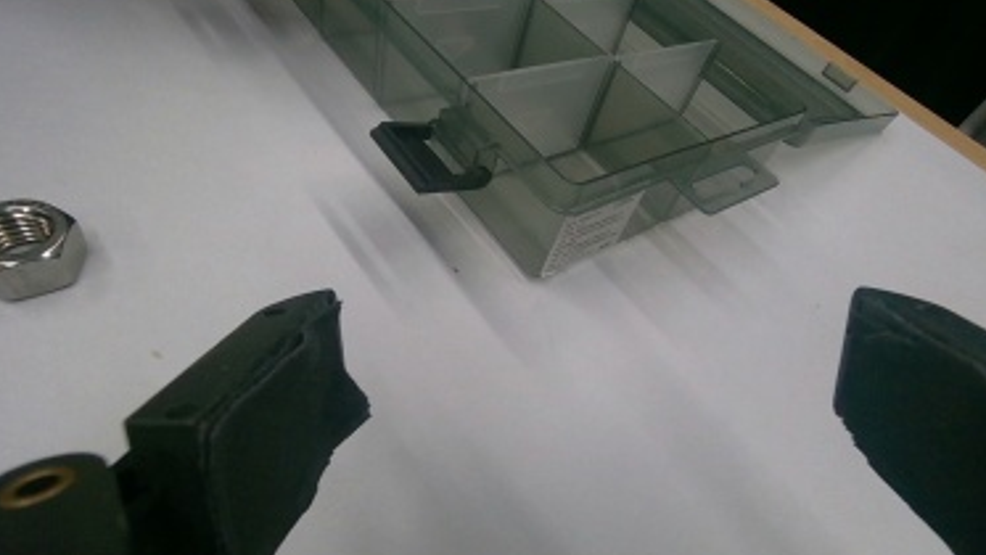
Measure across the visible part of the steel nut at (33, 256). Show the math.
Actual size ≈ 2.3 cm
Opposite edges: (33, 202), (33, 294)
Size in the image = 294 − 202 = 92 px
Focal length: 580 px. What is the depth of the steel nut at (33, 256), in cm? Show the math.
Distance = focal length × actual size / size in the image = 580 × 2.3 / 92 = 14.5 cm
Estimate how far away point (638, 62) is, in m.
0.213
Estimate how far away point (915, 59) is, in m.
1.517
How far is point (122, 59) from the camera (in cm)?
19.5
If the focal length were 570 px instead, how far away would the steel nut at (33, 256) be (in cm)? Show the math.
Distance = focal length × actual size / size in the image = 570 × 2.3 / 92 = 14.2 cm
